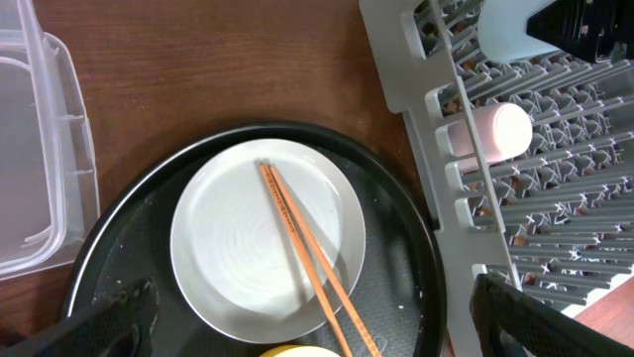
(1) distance from fingertips to the tray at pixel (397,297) in cm?
Solution: 30.2 cm.
